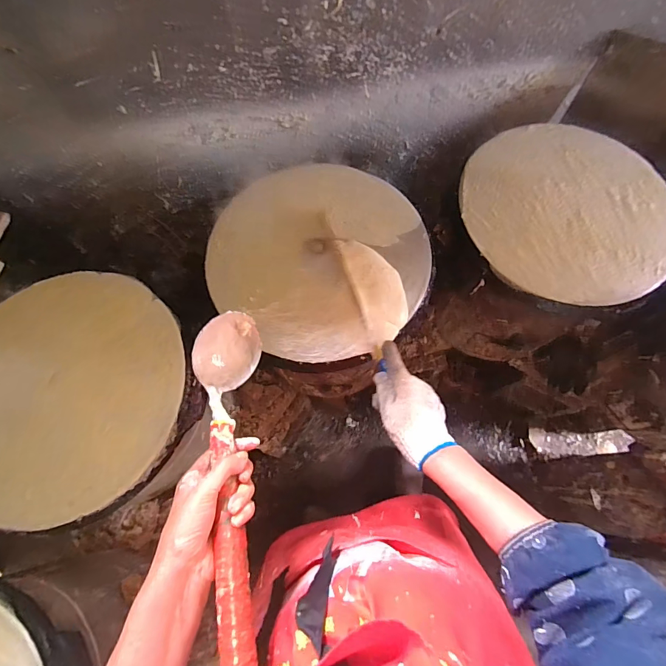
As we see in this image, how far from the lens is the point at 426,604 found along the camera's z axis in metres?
0.40

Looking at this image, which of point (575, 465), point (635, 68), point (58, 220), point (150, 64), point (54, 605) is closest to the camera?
point (54, 605)

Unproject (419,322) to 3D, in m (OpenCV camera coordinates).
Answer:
(0.225, -0.031, 1.002)

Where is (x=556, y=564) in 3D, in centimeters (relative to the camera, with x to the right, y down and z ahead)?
(20.0, 20.5, 35.5)

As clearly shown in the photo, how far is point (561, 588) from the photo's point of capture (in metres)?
0.35

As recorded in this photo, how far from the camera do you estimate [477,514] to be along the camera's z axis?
1.401 ft

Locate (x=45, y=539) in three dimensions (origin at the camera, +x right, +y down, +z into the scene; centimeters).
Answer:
(-52.0, 37.0, 71.9)

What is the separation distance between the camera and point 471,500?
0.43 metres

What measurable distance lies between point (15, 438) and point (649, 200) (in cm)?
121.2

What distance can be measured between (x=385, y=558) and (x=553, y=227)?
0.60 metres

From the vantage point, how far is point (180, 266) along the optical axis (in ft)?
3.94

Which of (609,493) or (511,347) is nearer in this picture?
(511,347)

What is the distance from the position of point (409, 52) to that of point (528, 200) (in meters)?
0.35

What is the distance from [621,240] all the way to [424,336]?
18.59 inches

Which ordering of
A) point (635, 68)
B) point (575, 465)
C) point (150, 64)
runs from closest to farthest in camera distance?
point (150, 64), point (635, 68), point (575, 465)

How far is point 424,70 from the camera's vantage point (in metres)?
0.74

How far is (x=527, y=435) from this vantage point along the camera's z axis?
1485 mm

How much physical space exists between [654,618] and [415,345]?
2.441ft

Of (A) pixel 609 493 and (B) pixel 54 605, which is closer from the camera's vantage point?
(B) pixel 54 605

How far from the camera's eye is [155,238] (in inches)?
43.90

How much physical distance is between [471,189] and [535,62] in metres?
0.32

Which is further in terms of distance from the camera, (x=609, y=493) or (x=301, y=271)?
(x=609, y=493)

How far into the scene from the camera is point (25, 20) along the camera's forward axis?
0.56 meters
